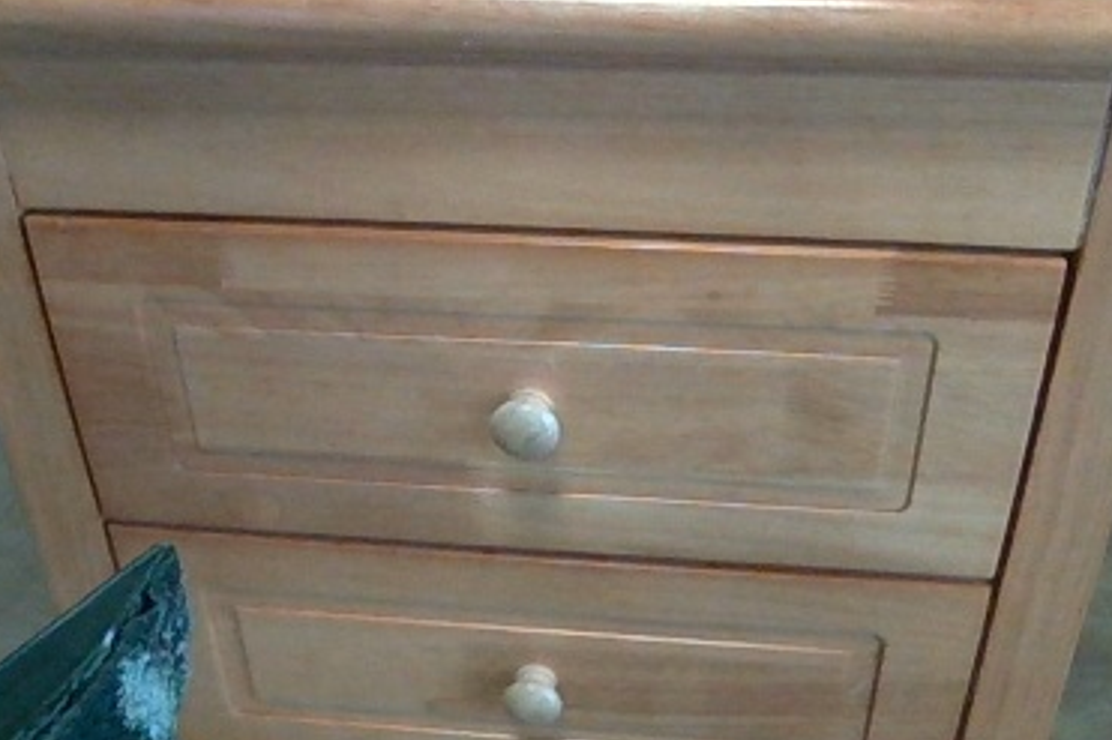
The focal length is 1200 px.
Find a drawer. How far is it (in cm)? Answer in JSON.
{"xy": [744, 399], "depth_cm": 44.0}
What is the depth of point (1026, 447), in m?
0.44
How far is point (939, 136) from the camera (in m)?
0.38
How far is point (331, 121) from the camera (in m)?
0.40
